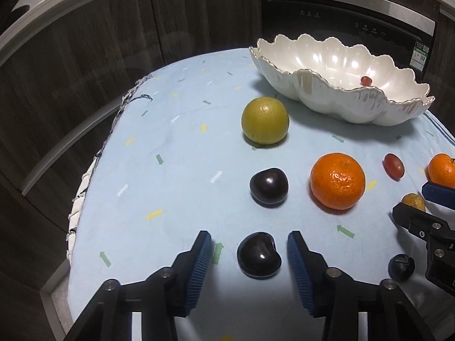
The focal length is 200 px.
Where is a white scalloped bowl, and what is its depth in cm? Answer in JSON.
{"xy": [396, 96], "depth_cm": 24.1}
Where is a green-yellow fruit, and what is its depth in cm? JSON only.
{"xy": [264, 120], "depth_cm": 17.3}
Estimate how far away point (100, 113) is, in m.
0.407
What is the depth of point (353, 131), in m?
0.208
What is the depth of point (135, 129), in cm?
22.5
